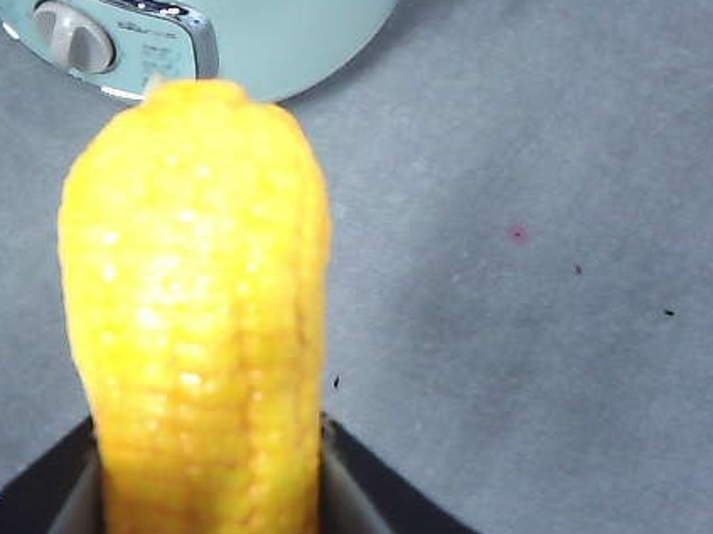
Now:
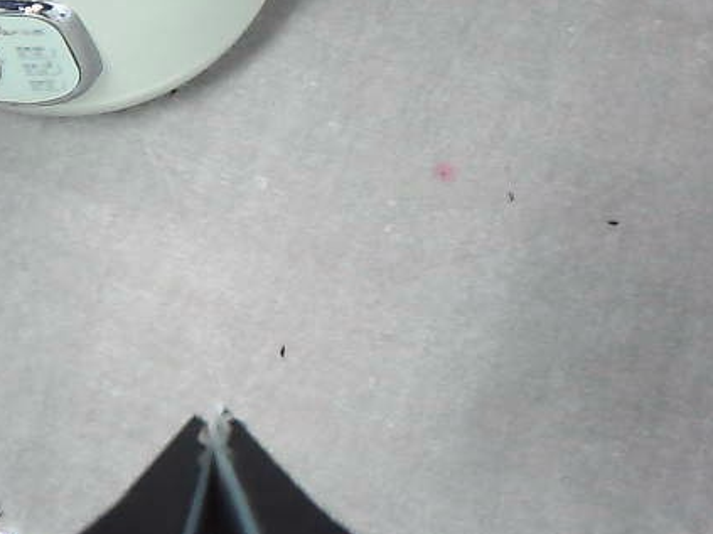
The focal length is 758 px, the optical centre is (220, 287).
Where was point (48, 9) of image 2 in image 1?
[183, 14]
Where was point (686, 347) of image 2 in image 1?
out of view
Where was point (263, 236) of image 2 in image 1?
[333, 265]
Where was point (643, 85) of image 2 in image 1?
out of view
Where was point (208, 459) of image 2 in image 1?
on the gripper
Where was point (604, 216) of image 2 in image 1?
[662, 305]
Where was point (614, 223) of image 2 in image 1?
[670, 313]
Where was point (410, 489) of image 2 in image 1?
out of view
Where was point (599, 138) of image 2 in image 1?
[669, 228]
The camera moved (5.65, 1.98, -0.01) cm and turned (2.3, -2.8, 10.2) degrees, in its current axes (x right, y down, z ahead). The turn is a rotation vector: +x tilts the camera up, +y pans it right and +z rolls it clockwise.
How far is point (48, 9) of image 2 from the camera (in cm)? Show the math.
In image 1: (183, 14)
Lens distortion: small
With the camera's turn undone = (183, 14) rotated by (-2.3, 2.8, -10.2) degrees = (176, 56)
Shift in x = 176 - 48 = 128 px
Pixels from centre = 176 - 220 = -44 px
Depth = (focal length * move right - pixels from centre * move ahead) / shift = (758 * 5.65 - (-44) * (-0.01)) / 128 = (4282.7 - 0.44) / 128 = 4282.26 / 128 = 33.5 cm
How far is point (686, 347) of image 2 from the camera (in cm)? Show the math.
In image 1: out of view, so can't triangulate
Depth by eye ≈ 38.1 cm
